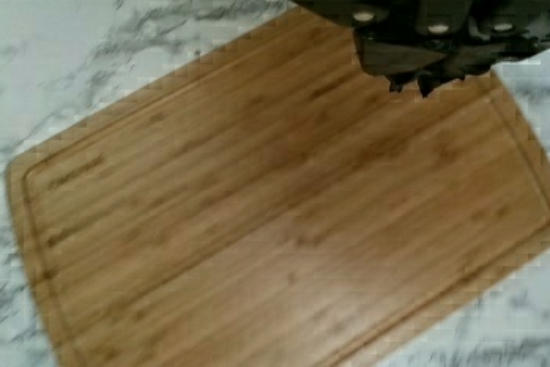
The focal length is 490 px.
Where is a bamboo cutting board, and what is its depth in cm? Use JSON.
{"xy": [270, 215], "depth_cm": 40.3}
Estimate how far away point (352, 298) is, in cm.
38.8
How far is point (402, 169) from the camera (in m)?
0.41
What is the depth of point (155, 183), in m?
0.41
